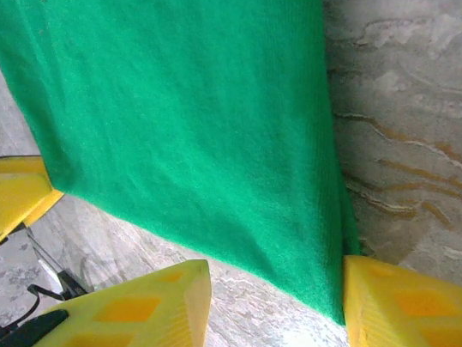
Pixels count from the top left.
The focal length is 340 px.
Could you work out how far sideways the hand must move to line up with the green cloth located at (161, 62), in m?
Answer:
0.039 meters left
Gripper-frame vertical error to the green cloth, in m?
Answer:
0.049 meters up
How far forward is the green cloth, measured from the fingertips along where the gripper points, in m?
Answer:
approximately 0.047 meters
